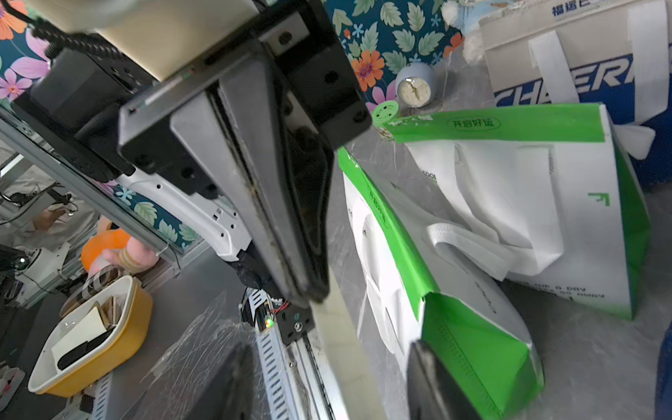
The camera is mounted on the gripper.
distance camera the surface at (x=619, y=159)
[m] 0.271m.
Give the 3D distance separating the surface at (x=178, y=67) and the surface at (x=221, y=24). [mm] 25mm.
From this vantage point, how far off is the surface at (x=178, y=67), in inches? 5.2in.
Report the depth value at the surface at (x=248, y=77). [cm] 11.9cm.
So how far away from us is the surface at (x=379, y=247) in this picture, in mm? 328mm.
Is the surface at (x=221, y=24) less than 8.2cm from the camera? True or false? False.
